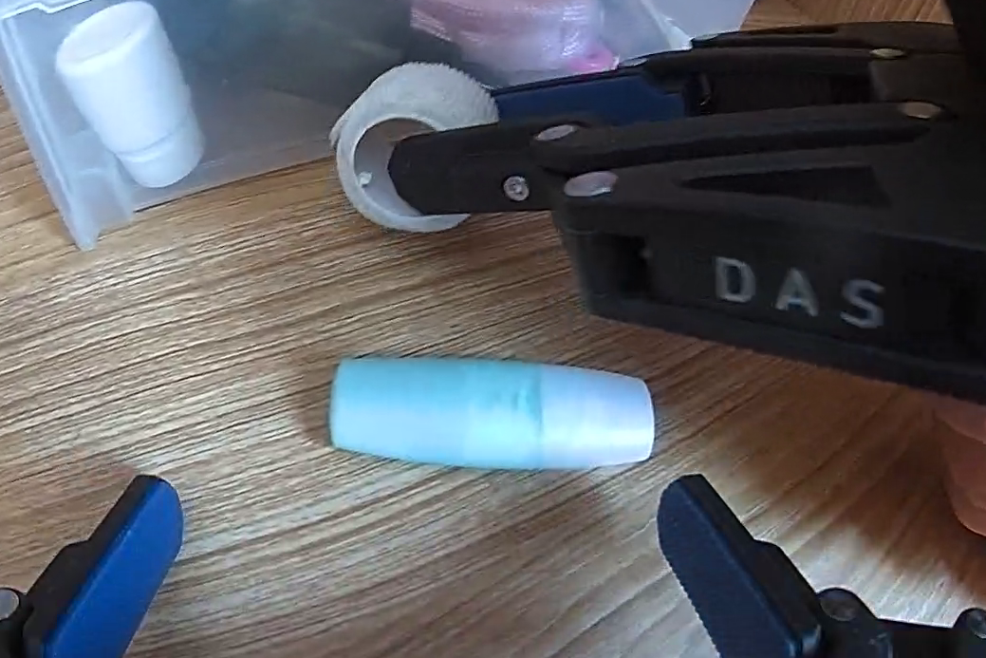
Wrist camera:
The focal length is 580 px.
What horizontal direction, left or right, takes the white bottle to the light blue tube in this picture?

right

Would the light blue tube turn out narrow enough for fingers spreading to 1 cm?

no

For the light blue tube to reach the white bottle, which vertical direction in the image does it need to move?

up

